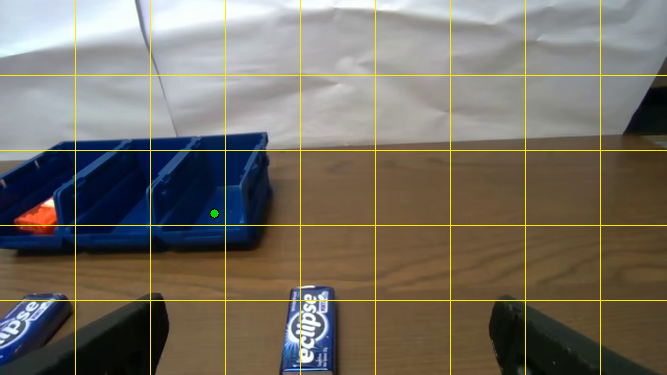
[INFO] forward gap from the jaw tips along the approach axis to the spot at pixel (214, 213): 30.1 cm
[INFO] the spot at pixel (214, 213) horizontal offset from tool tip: left by 15.9 cm
